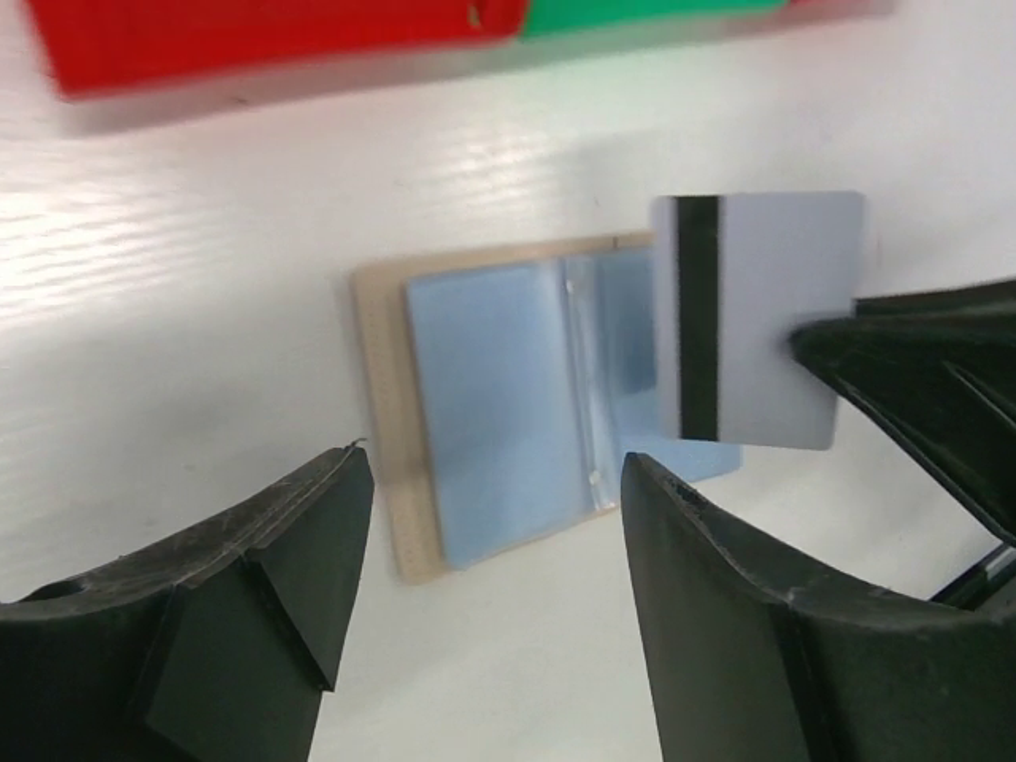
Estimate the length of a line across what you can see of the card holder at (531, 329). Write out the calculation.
Physical size ≈ 9.7 cm
Edges: (506, 266), (595, 512)
Size in pixels = √((595 − 506)² + (512 − 266)²) = 262 px
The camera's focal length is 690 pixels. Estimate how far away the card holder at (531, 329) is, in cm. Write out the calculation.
Depth = focal length × physical size ÷ size in pixels = 690 × 9.7 ÷ 262 = 25.5 cm
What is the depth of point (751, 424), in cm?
21.3
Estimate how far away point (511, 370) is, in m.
0.236
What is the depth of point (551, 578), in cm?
25.6
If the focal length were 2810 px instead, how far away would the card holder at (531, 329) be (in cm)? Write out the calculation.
Depth = focal length × physical size ÷ size in pixels = 2810 × 9.7 ÷ 262 = 104.0 cm
